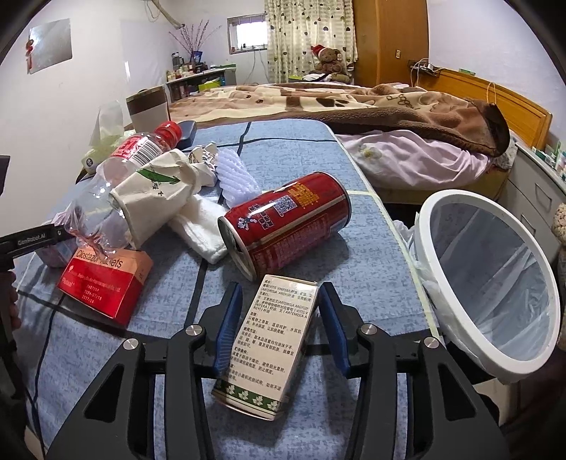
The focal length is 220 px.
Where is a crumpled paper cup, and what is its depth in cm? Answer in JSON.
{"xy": [156, 198], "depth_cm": 13.9}
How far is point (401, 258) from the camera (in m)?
0.150
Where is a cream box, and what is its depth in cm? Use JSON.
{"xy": [272, 343], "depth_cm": 8.9}
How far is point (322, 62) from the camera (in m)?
1.887
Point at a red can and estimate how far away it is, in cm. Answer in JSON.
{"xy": [287, 219], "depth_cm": 12.9}
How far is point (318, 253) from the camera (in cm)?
16.2
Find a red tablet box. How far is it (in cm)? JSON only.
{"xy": [106, 283], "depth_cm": 12.6}
